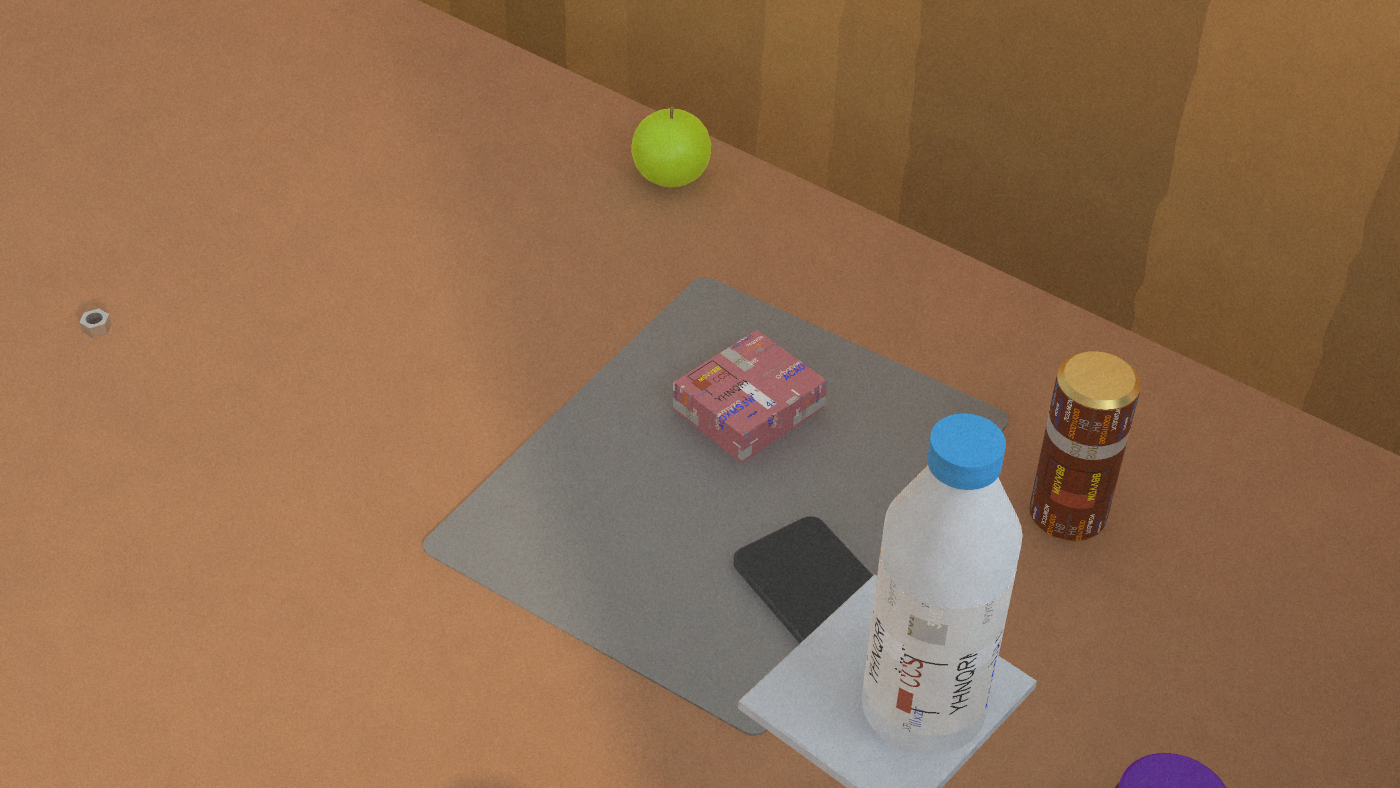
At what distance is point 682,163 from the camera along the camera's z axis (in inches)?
58.83

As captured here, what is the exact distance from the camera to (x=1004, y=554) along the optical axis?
76.3cm

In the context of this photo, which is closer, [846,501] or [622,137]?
[846,501]

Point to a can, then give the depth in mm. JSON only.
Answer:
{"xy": [1084, 445], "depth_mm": 1195}

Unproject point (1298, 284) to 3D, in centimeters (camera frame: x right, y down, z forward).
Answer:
(48.4, -8.8, 150.5)

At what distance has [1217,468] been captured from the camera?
4.314 ft

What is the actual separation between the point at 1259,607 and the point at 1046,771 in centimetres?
20.4

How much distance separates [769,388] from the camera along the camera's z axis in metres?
1.321

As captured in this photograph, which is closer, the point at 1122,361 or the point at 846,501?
the point at 1122,361

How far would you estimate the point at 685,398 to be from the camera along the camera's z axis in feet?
4.340

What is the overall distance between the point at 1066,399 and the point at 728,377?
10.17 inches

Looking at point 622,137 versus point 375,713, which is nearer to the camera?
point 375,713

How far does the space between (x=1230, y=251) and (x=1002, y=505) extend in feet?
2.778

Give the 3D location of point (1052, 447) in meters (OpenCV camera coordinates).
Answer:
(0.230, 0.035, 1.216)

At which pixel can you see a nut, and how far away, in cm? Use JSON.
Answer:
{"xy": [98, 319], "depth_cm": 140.2}

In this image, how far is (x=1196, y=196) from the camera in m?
1.518

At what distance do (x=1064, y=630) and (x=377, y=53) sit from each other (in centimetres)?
83.0

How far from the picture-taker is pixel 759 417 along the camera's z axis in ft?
4.264

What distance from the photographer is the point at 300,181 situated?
1.530 meters
